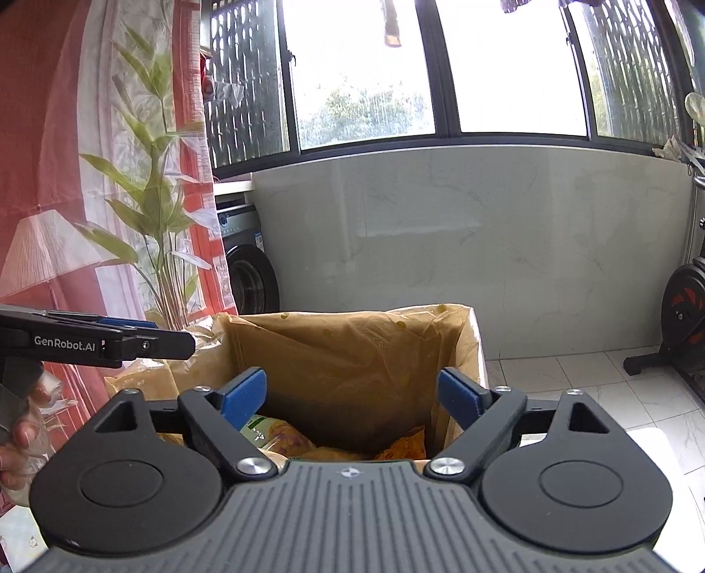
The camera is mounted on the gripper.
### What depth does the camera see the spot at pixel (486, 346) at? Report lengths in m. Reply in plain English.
In camera coordinates, the spot at pixel (486, 346) has a depth of 1.460 m.

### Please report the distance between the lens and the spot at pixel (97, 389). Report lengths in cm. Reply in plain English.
The spot at pixel (97, 389) lies at roughly 47.9 cm from the camera.

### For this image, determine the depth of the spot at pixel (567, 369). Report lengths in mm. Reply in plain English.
In this image, the depth of the spot at pixel (567, 369) is roughly 1245 mm.

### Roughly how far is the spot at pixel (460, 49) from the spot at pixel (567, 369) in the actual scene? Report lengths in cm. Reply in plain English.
In the real scene, the spot at pixel (460, 49) and the spot at pixel (567, 369) are separated by 156.0 cm, point to point.

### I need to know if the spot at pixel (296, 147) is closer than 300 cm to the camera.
Yes

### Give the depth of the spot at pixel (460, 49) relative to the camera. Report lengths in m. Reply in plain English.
Along the camera's viewing axis, the spot at pixel (460, 49) is 1.161 m out.

